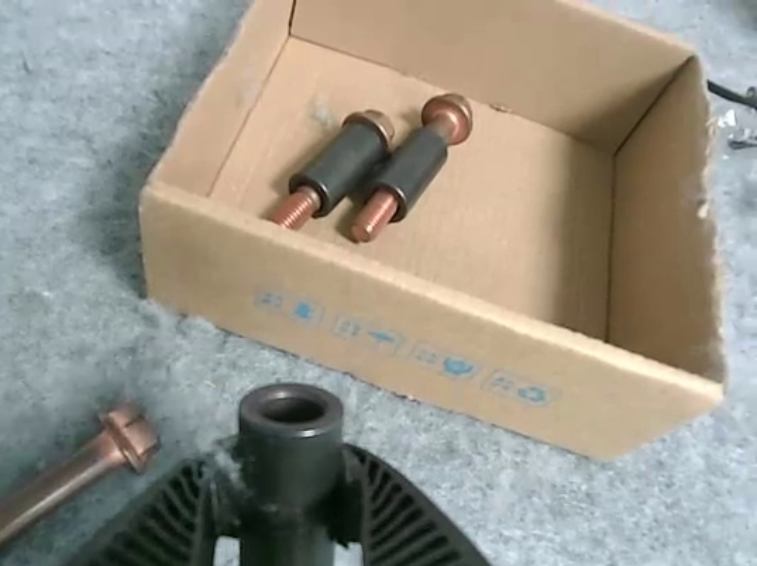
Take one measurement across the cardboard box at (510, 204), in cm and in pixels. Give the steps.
True span: about 15.5 cm
Endpoints: (193, 97), (717, 274)
Apparent span = sqrt((717 - 193)^2 + (274 - 97)^2) = 553 px
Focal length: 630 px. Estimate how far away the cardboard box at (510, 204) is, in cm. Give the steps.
Distance = focal length * true span / apparent span = 630 * 15.5 / 553 = 17.7 cm
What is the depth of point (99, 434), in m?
0.164
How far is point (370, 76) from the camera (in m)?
0.265
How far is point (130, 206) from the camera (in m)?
0.210
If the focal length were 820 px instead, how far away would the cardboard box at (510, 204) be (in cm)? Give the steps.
Distance = focal length * true span / apparent span = 820 * 15.5 / 553 = 23.0 cm
